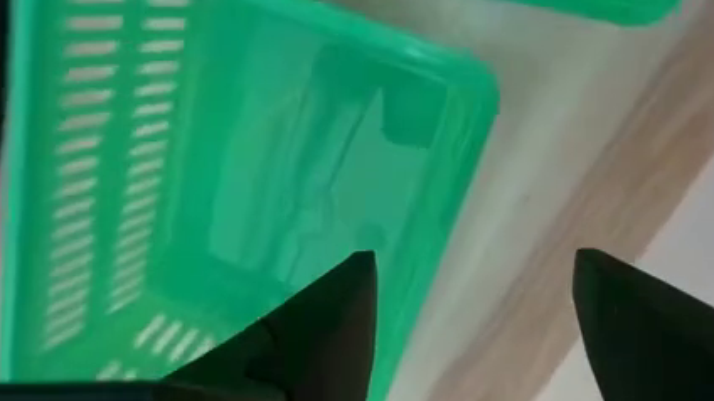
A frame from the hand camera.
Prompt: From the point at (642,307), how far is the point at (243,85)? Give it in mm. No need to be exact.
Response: About 152 millimetres

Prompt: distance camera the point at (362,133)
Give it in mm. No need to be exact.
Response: About 184 millimetres

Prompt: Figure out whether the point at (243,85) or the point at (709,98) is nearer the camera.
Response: The point at (709,98)

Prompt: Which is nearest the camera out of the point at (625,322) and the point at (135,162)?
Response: The point at (625,322)

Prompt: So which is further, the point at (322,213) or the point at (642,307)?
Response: The point at (322,213)

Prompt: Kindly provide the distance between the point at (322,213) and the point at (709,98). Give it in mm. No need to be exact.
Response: About 131 millimetres

